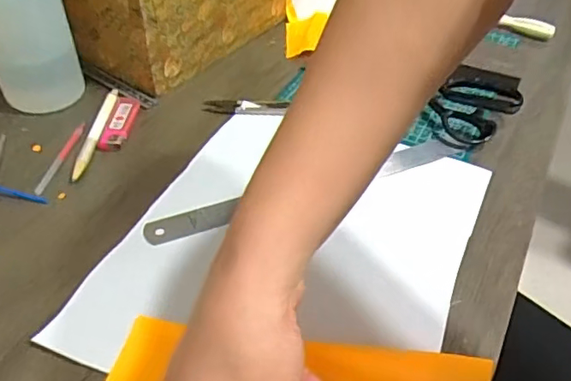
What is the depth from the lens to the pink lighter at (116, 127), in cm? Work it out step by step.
Opposite edges: (132, 98), (107, 151)
Actual size across the view ≈ 5.9 cm
Size in pixels = √((132 − 107)² + (151 − 98)²) = 59 px
Focal length ≈ 540 px
Distance from the camera = focal length × actual size / size in pixels = 540 × 5.9 / 59 = 54.0 cm
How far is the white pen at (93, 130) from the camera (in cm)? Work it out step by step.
Opposite edges: (115, 89), (73, 182)
Actual size across the view ≈ 10.0 cm
Size in pixels = √((115 − 73)² + (182 − 89)²) = 102 px
Distance from the camera = focal length × actual size / size in pixels = 540 × 10.0 / 102 = 52.9 cm
